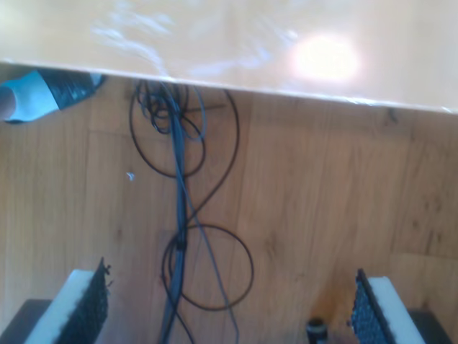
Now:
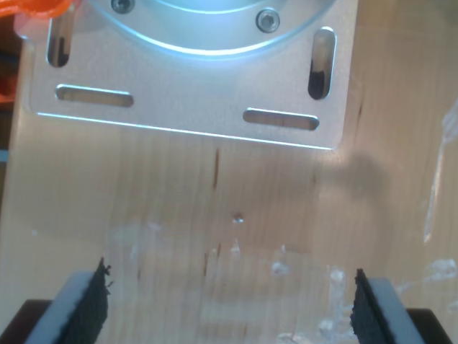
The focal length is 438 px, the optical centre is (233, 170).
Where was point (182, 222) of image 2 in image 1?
out of view
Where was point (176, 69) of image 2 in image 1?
out of view
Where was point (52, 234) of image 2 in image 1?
out of view
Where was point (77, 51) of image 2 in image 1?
out of view
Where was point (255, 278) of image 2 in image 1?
out of view
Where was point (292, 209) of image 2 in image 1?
out of view
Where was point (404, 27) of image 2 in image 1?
out of view
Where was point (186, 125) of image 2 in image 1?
out of view
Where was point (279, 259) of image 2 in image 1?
out of view
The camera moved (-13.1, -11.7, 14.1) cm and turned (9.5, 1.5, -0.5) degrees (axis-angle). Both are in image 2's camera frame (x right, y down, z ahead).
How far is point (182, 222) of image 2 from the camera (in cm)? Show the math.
Same point in image 1: out of view, so can't triangulate
Estimated depth ≈ 18.5 cm
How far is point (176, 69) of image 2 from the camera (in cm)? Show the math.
Same point in image 1: out of view, so can't triangulate
Estimated depth ≈ 17.8 cm
